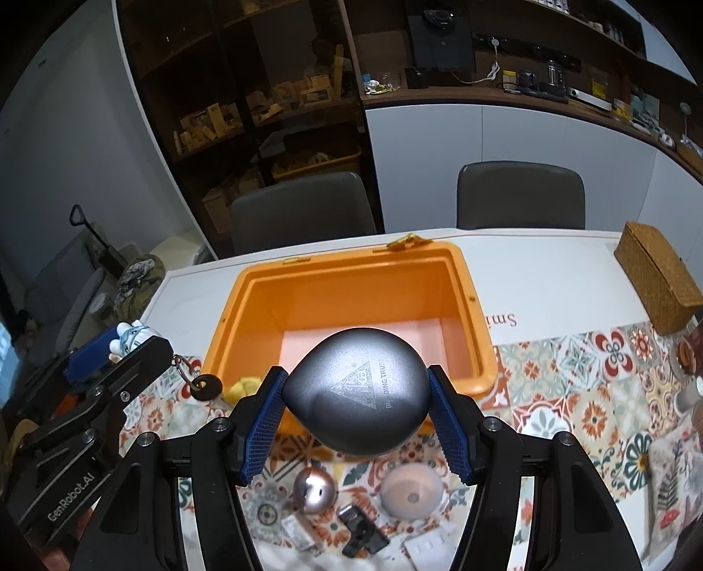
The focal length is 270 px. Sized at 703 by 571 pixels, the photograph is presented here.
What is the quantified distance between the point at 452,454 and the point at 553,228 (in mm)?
689

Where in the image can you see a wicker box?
[655, 281]

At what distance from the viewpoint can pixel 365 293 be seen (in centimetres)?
37.0

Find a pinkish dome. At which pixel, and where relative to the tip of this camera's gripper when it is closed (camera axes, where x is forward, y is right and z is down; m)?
(411, 488), offset (0.111, 0.060, 0.165)

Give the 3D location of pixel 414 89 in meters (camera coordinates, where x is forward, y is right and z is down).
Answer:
(0.785, 0.229, -0.819)

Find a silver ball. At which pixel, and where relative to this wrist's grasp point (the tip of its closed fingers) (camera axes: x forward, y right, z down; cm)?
[314, 486], offset (13.3, -4.8, 17.7)

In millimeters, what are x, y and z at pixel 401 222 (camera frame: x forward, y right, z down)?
(1000, 178, -310)

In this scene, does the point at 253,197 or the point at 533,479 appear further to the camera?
the point at 253,197

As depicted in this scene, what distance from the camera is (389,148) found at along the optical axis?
2.572 feet

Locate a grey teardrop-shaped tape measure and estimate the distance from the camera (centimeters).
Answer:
[356,398], 9.4 centimeters

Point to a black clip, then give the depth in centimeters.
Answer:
(363,532), 21.3 centimeters

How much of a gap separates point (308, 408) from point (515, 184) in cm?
63.4

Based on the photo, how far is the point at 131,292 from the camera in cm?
106.2

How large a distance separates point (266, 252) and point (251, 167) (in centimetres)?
78.8

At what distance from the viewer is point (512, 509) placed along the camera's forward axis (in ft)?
0.134

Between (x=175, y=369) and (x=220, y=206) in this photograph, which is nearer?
(x=175, y=369)

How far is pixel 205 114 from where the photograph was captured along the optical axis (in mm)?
807

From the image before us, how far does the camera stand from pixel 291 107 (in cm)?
82.4

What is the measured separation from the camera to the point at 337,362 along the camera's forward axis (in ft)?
0.335

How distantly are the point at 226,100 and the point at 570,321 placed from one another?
1325 mm

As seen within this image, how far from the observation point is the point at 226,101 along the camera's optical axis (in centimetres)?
79.5

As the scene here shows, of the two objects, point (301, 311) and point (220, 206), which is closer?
point (301, 311)
